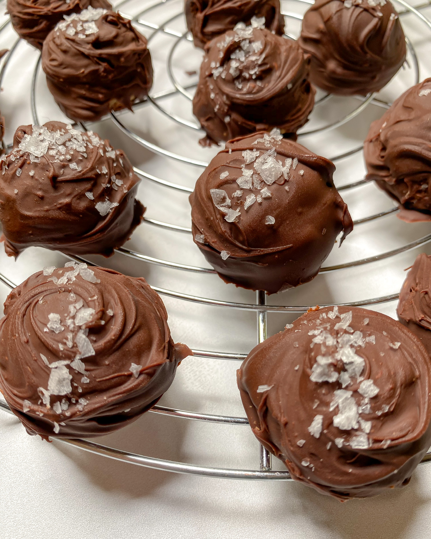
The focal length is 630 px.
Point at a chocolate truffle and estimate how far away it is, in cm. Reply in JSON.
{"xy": [267, 212], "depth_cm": 14.5}
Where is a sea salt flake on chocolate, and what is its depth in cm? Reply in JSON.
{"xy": [345, 410], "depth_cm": 12.6}
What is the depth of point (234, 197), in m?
0.15
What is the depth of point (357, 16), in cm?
17.3
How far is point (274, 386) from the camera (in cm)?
13.3
